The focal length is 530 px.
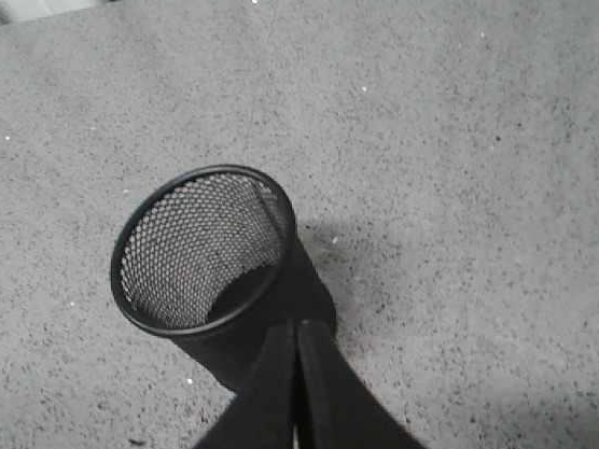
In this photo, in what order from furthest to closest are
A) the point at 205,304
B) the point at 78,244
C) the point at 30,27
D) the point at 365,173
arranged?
the point at 30,27
the point at 78,244
the point at 365,173
the point at 205,304

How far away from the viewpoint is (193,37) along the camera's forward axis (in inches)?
19.81

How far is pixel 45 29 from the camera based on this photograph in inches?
23.45

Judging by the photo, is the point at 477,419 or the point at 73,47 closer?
the point at 477,419

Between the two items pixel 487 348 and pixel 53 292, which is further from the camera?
pixel 53 292

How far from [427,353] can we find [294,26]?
31.8 centimetres

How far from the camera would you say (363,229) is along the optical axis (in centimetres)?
32.8

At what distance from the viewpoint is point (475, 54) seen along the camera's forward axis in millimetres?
386

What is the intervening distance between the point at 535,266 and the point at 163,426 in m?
0.220

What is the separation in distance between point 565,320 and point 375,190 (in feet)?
0.439

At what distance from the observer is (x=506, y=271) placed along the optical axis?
28.7 centimetres

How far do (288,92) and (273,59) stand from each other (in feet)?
0.154

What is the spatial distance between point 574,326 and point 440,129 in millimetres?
154

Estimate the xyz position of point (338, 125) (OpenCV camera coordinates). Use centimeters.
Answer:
(2.9, -7.2, 38.5)

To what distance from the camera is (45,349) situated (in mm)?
345

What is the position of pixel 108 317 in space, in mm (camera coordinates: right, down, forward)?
(-124, 60, 345)

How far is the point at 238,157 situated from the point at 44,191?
17.0 cm

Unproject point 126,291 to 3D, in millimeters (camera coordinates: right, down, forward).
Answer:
(-79, 30, 241)

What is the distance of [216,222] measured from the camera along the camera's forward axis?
28.7cm

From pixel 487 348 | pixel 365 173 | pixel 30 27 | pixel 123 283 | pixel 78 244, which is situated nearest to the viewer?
pixel 123 283

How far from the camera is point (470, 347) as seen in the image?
270 millimetres

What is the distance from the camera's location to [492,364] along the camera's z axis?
0.860ft
